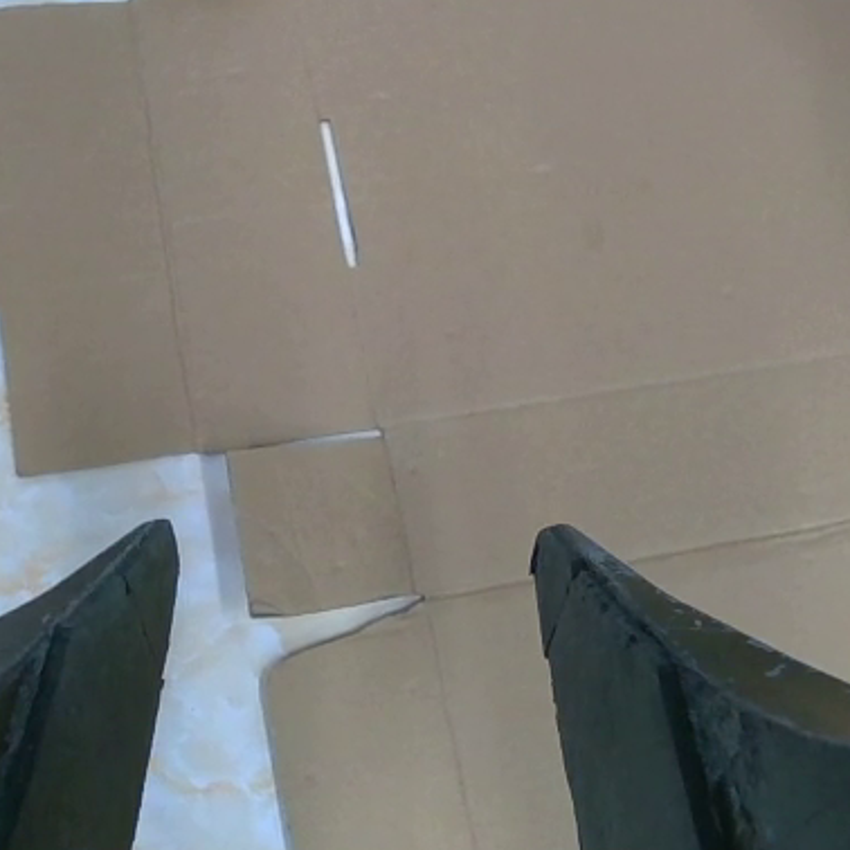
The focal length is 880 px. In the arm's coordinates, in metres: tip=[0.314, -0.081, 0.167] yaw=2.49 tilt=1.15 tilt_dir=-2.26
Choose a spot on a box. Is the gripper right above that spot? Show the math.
Box: pixel (574, 234)
Going straight down, the gripper lands at: (332, 613)
Offset right in the image ~ 0.089 m
Offset up in the image ~ 0.140 m
Image right, in the arm's axes = (cos(yaw), sin(yaw)) = (cos(2.49), sin(2.49)) = (-0.795, 0.606)
Image up, in the arm's axes = (-sin(yaw), cos(yaw)) = (-0.606, -0.795)
Move = offset right * image right + offset up * image up = 0.089 * (-0.795, 0.606) + 0.140 * (-0.606, -0.795) = (-0.156, -0.057) m
Target = tip + move = (0.314, -0.081) + (-0.156, -0.057) = (0.158, -0.138) m
Length of the move = sqrt((-0.156)**2 + (-0.057)**2) = 0.166 m
Lined up (within 0.02 m)? 0.166 >= 0.02, so no
